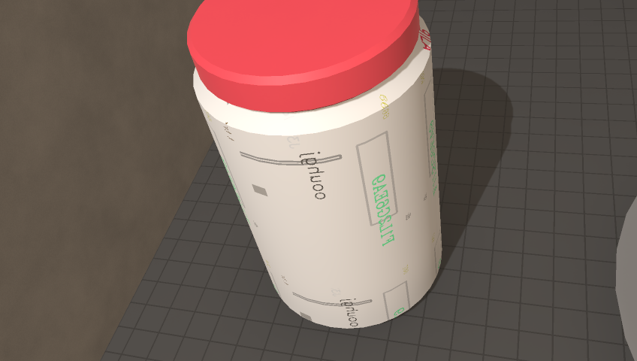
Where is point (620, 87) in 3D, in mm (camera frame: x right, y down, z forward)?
(184, -57, 376)

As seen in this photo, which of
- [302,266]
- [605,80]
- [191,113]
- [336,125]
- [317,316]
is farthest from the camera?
[191,113]

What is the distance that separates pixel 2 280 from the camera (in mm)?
372

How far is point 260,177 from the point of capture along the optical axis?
0.223 metres

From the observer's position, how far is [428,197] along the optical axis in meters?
0.256

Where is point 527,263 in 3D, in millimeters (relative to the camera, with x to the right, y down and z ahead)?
(103, 41, 304)

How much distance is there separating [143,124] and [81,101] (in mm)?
77

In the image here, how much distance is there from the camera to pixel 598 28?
0.418m

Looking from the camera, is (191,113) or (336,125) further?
(191,113)

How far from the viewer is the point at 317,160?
20.9 centimetres

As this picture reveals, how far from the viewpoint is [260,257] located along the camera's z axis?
0.336 metres

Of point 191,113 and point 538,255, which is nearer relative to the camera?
point 538,255

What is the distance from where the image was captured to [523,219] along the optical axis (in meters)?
0.322

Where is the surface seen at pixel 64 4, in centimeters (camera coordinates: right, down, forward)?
(-16.7, -11.6, 40.7)

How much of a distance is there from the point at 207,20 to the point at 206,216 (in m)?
0.165

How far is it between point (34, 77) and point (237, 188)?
0.693 feet

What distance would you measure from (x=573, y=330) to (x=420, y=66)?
0.147 m

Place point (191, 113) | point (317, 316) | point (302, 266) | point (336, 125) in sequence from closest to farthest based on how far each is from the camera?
point (336, 125), point (302, 266), point (317, 316), point (191, 113)

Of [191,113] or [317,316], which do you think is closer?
[317,316]

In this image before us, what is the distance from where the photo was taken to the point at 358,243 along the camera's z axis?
24.4cm

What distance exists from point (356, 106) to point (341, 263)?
0.256 feet

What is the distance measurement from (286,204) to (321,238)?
0.021 m

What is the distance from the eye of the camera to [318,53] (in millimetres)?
195
